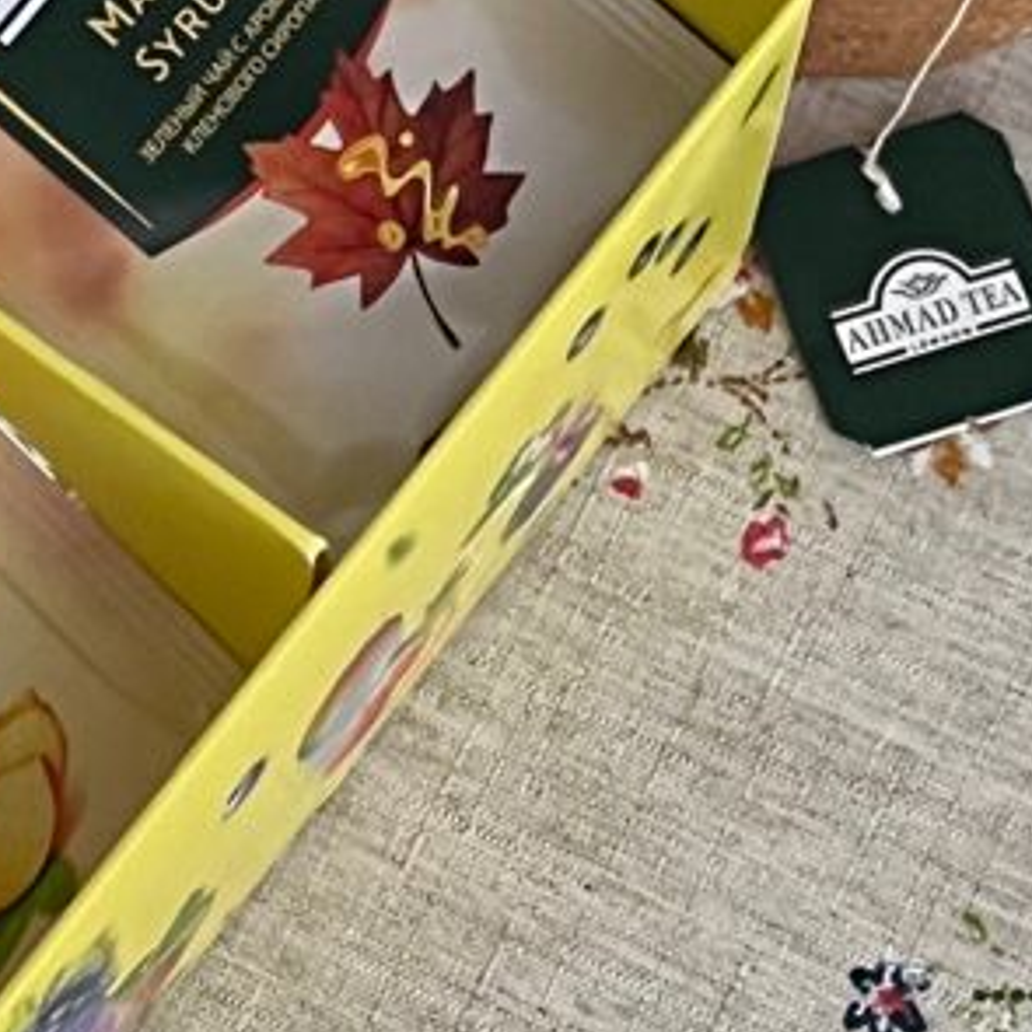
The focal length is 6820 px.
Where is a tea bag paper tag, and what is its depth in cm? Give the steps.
Position in the image: (921, 288)
Edges: (823, 155), (1012, 407)
Size in pixels = sqrt((1012 - 823)^2 + (407 - 155)^2) = 315 px
Real size ≈ 2.9 cm
Depth = focal length * real size / size in pixels = 6820 * 2.9 / 315 = 62.8 cm
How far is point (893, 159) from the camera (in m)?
0.64
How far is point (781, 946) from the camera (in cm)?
62.1
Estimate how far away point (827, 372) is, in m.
0.64
